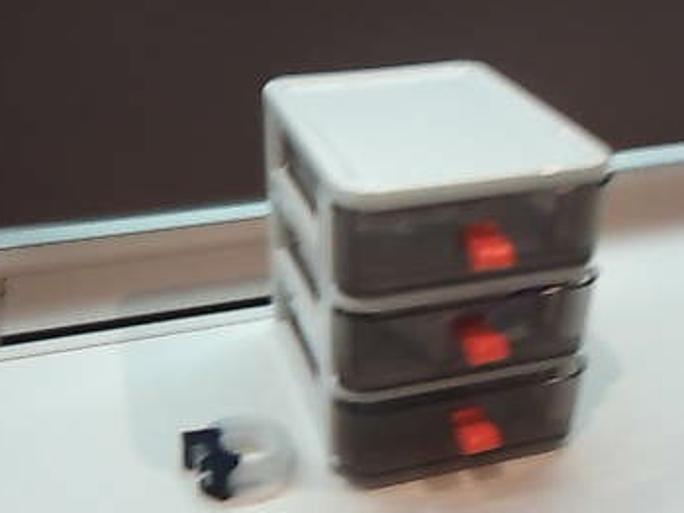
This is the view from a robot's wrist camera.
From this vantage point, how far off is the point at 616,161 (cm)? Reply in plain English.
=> In camera coordinates, the point at 616,161 has a depth of 81.2 centimetres.
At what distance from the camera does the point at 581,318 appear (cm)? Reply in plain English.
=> The point at 581,318 appears at a camera distance of 43.0 centimetres.
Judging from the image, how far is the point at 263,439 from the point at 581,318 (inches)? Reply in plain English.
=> The point at 581,318 lies at a distance from the point at 263,439 of about 6.7 inches.
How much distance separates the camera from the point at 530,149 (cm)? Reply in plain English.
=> The distance between the lens and the point at 530,149 is 40.5 centimetres.
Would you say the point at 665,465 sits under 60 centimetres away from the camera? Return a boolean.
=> true
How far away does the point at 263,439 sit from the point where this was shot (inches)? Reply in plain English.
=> The range from the camera to the point at 263,439 is 17.9 inches.
